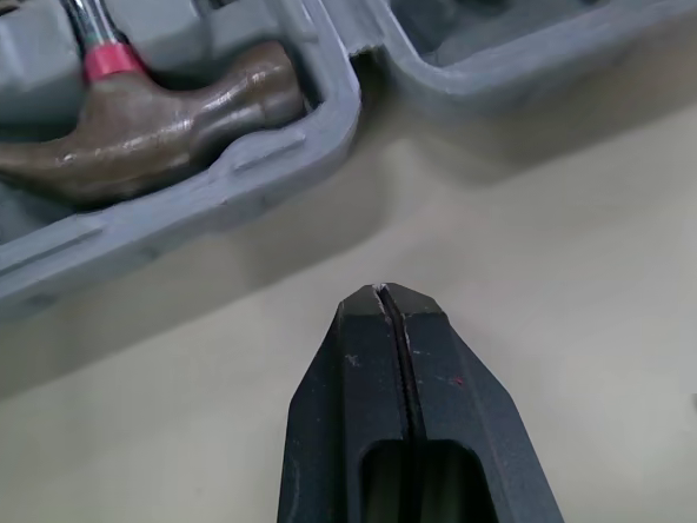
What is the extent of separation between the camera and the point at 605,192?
3.96 inches

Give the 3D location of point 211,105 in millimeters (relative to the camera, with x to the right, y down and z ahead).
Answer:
(-29, -33, 96)

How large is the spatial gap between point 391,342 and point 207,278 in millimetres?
49

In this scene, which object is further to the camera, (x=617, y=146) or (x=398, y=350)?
(x=617, y=146)

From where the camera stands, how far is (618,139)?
10.1 centimetres

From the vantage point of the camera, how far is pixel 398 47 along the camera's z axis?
94mm

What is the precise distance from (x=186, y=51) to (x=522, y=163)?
78 mm

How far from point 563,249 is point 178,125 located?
0.283ft

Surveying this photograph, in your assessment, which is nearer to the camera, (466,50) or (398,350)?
(398,350)

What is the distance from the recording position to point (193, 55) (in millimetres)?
100

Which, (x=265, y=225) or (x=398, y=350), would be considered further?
(x=265, y=225)

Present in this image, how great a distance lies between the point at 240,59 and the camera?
97 millimetres

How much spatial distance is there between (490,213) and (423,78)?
33mm

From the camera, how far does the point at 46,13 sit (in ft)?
0.34

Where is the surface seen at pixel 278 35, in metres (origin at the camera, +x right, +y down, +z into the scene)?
(-0.015, -0.048, 0.098)

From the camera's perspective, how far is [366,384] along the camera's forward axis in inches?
2.52

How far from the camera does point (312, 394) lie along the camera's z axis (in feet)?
0.22

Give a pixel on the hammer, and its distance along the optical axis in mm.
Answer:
[165, 116], 96 mm
